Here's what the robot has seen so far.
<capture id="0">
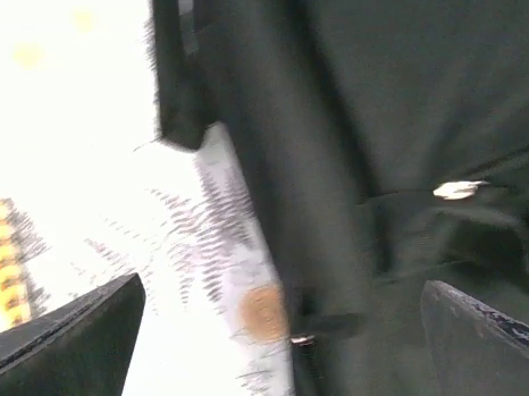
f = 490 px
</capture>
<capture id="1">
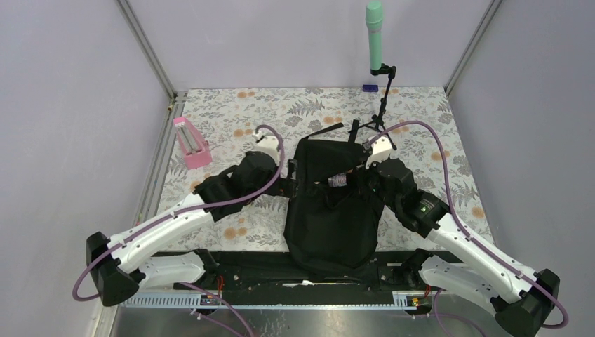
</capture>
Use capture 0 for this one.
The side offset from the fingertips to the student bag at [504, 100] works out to 9.3 cm to the right.
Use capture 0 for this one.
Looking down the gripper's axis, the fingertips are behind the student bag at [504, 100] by 9.0 cm.
